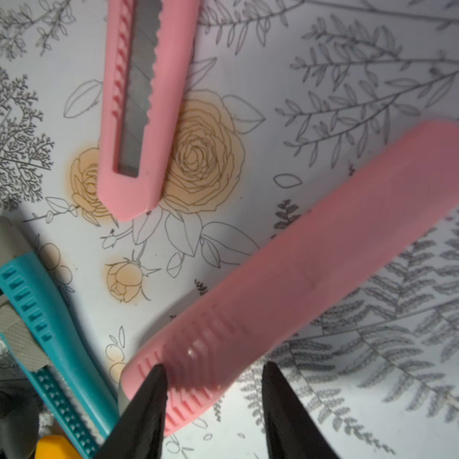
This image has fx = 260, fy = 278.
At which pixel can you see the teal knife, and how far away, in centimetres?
(x=39, y=318), 11 centimeters
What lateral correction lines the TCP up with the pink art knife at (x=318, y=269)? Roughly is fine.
Just about 3 centimeters to the right.
